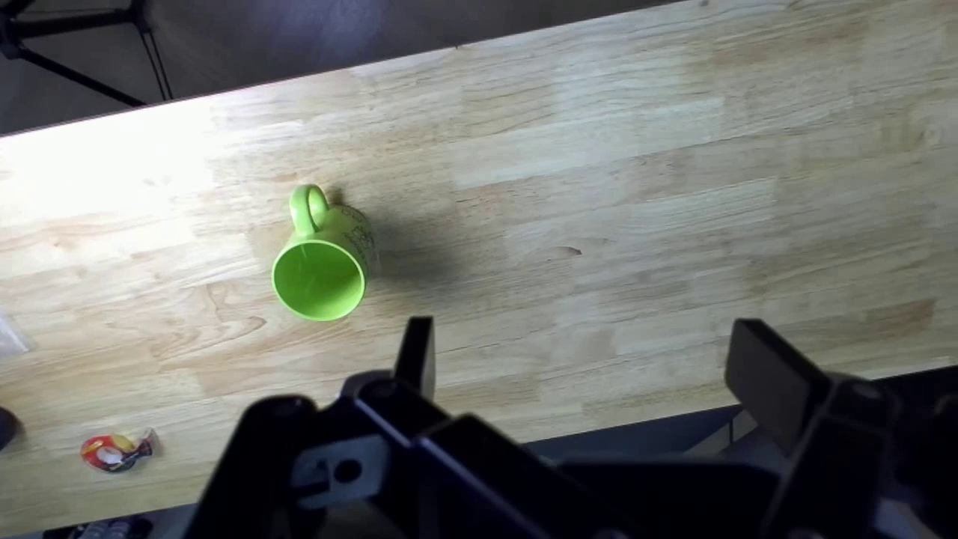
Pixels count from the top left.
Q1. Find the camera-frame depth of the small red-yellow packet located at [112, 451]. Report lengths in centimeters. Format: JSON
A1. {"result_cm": 69.8}

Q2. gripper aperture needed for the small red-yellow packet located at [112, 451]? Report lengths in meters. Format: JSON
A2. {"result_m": 0.048}

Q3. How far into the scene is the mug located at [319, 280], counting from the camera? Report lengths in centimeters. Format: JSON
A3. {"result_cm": 57.9}

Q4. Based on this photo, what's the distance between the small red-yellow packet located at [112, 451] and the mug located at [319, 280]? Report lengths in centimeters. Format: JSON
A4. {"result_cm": 39.0}

